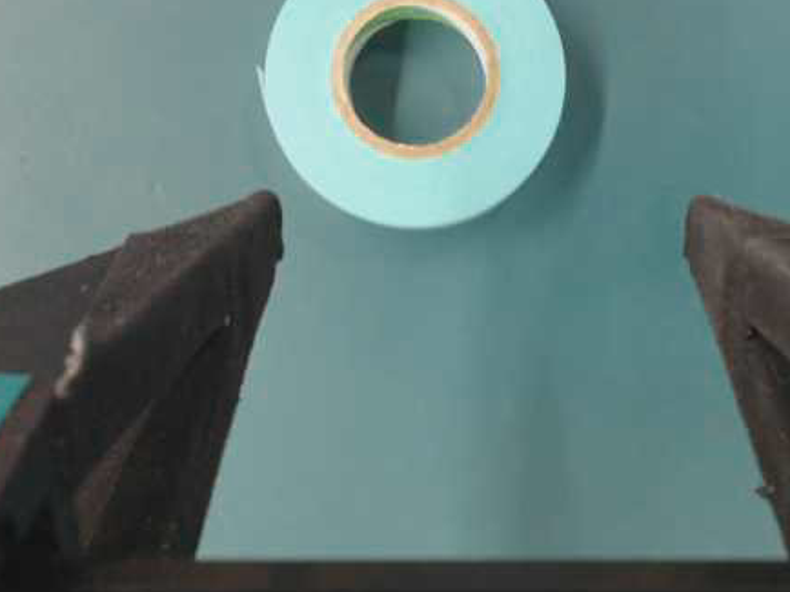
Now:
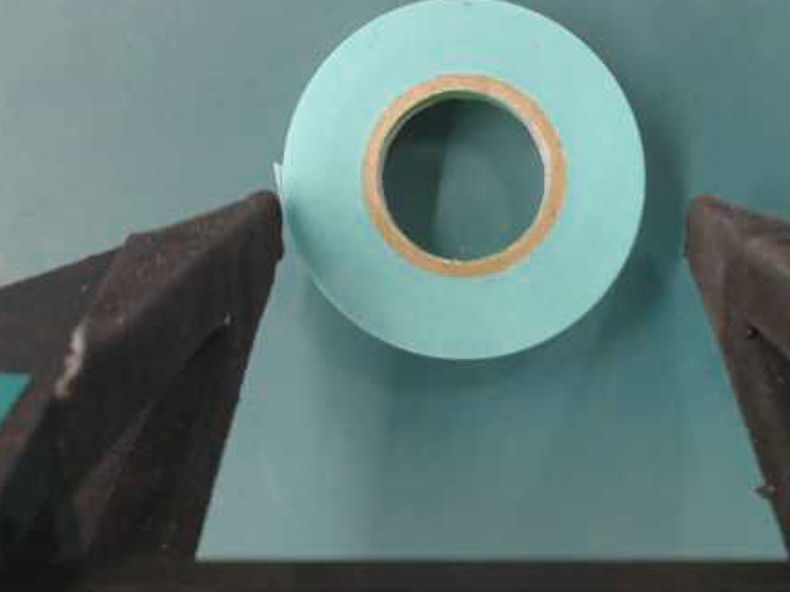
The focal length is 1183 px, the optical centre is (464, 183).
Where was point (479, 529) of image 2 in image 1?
[435, 376]
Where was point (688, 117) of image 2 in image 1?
[604, 29]
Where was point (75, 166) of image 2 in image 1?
[92, 79]
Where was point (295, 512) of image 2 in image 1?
[280, 365]
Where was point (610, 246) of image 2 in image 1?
[537, 130]
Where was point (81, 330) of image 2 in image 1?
on the gripper
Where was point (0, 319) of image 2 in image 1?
on the gripper
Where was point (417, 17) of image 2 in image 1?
out of view
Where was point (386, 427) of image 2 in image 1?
[355, 292]
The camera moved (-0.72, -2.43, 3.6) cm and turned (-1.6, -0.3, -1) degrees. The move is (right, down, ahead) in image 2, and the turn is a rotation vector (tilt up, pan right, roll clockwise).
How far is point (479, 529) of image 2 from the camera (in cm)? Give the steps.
Match in image 1: (435, 376)
Lens distortion: small
With the camera's turn undone = (435, 376) rotated by (1.6, 0.3, 1) degrees = (438, 342)
Shift in y = 342 − 529 = -187 px
Pixels from centre = 342 − 183 = 159 px
Depth = (focal length × move down − pixels from centre × move ahead) ÷ shift = (1183 × (-2.43) − 159 × 3.6) ÷ (-187) = (-2874.69 − 572.4) ÷ (-187) = -3447.09 ÷ (-187) = 18.4 cm
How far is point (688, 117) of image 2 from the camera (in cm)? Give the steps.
Match in image 1: (604, 29)
Lens distortion: small
With the camera's turn undone = (604, 29) rotated by (1.6, 0.3, 1) degrees = (614, -2)
Shift in y = -2 − 117 = -119 px
Pixels from centre = -2 − 183 = -185 px
Depth = (focal length × move down − pixels from centre × move ahead) ÷ shift = (1183 × (-2.43) − (-185) × 3.6) ÷ (-119) = (-2874.69 − (-666)) ÷ (-119) = -2208.69 ÷ (-119) = 18.6 cm
